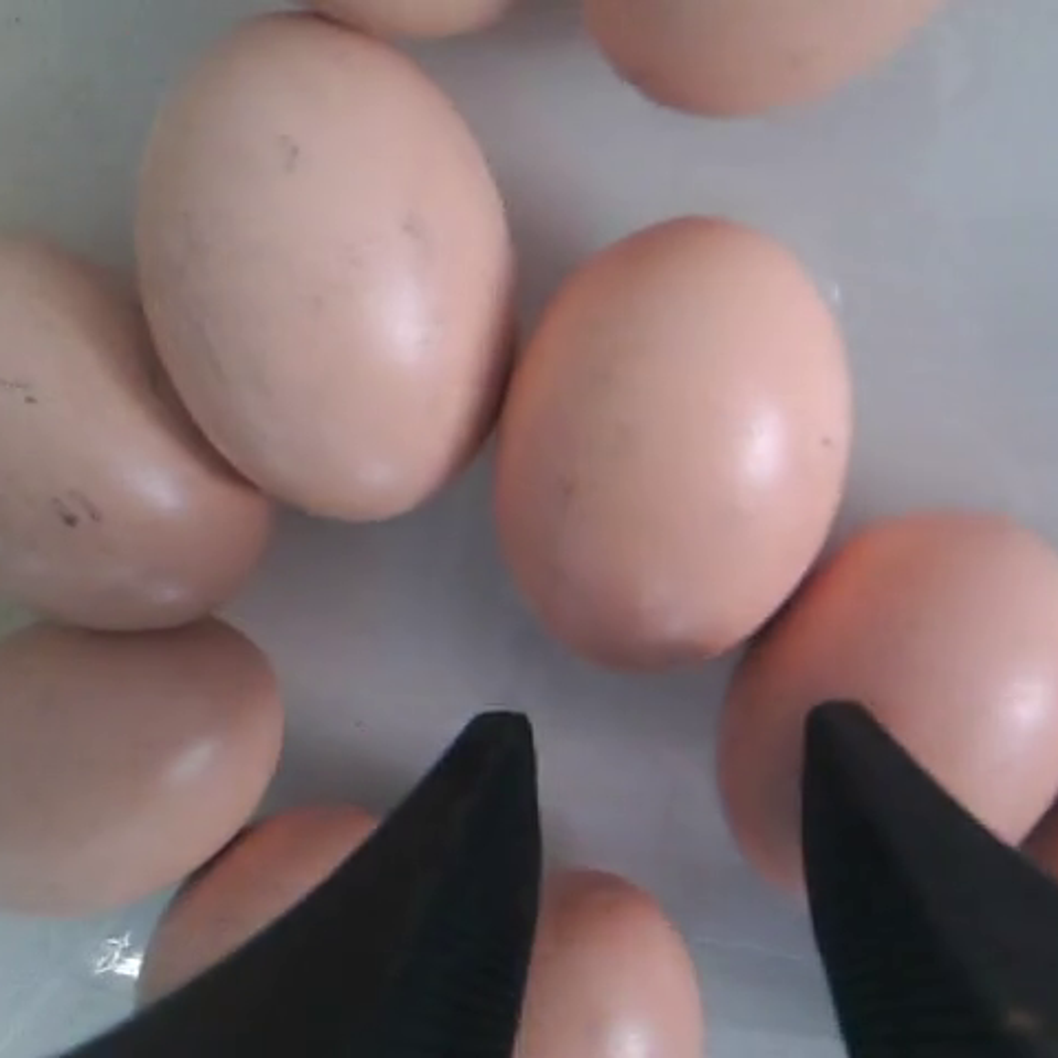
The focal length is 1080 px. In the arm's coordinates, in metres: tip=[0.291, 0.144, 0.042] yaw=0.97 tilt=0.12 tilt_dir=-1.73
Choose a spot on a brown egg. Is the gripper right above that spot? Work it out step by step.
Brown egg: pixel (98, 512)
Going straight down, the gripper lands at: (700, 561)
Offset right in the image ≈ -0.070 m
Offset up in the image ≈ 0.022 m
Image right, in the arm's axes = (cos(yaw), sin(yaw)) = (cos(0.97), sin(0.97)) = (0.565, 0.825)
Image up, in the arm's axes = (-sin(yaw), cos(yaw)) = (-0.825, 0.565)
Move = offset right * image right + offset up * image up = -0.070 * (0.565, 0.825) + 0.022 * (-0.825, 0.565) = (-0.058, -0.045) m
Target = tip + move = (0.291, 0.144) + (-0.058, -0.045) = (0.233, 0.099) m
Length of the move = sqrt((-0.058)^2 + (-0.045)^2) = 0.073 m
Lined up (within 0.02 m)? 0.073 >= 0.02, so no
